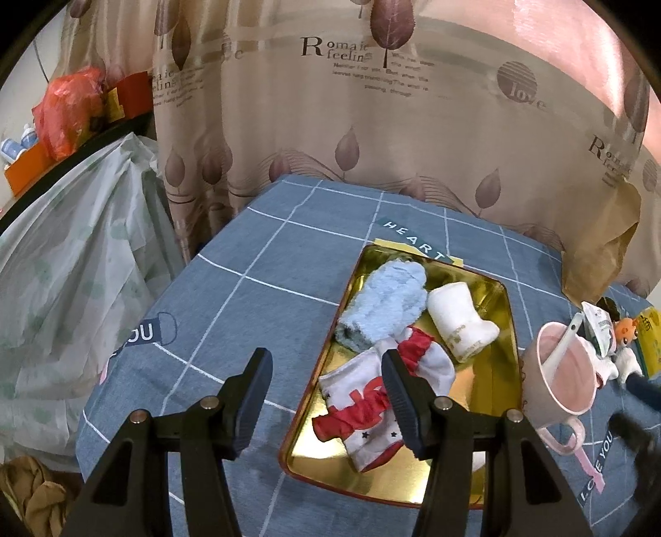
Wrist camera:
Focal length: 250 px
The red-and-white sock at x=372, y=396 sits 0.181 m from the camera.
The table at x=264, y=264 is at a depth of 0.310 m.
The depth of the light blue fuzzy sock at x=381, y=308 is 0.226 m.
The camera is separated from the spot at pixel x=484, y=341 by 0.207 m.
The 3D distance between the white bootie at x=456, y=322 and the light blue fuzzy sock at x=381, y=308 comes to 0.080 m.
The distance from the camera to the gold tray at x=501, y=384 is 0.186 m.
Seen from the camera, the spot at pixel x=119, y=370 lies at a depth of 0.187 m.
